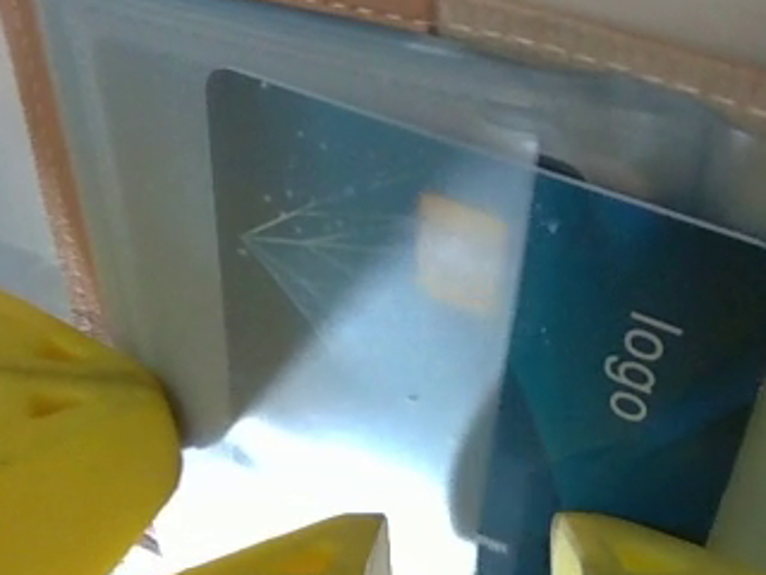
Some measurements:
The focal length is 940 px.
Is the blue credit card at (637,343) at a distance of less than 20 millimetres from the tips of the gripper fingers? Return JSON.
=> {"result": false}
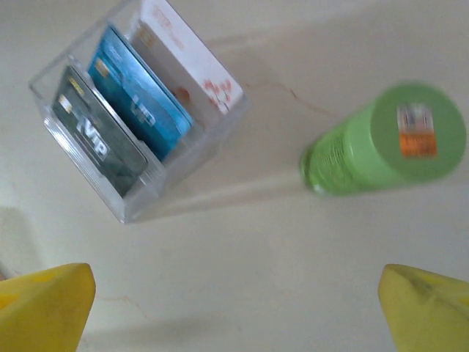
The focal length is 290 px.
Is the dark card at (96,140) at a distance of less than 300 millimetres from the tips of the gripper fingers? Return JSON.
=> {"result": true}
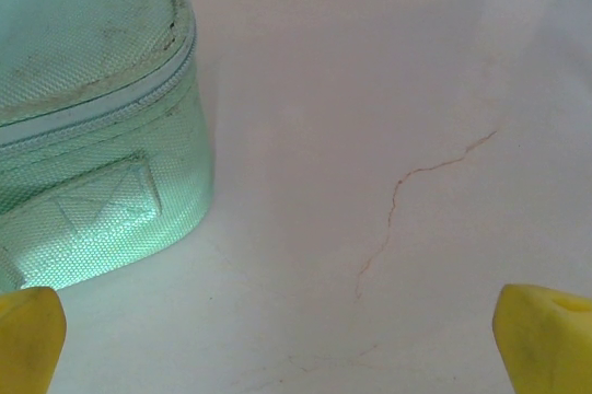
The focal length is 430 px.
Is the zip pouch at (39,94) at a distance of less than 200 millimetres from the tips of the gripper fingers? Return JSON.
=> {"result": true}
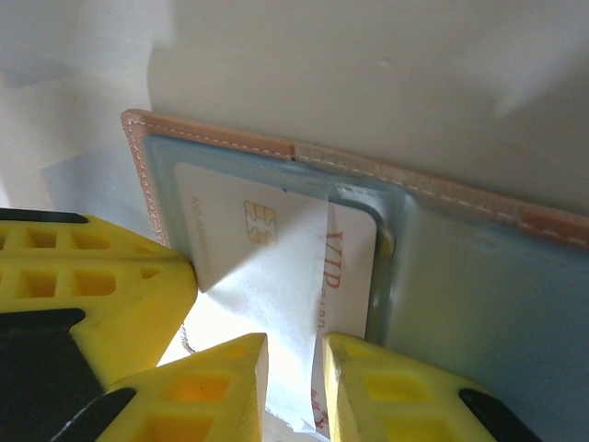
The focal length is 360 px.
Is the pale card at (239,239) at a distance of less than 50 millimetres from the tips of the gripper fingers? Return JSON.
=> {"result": true}
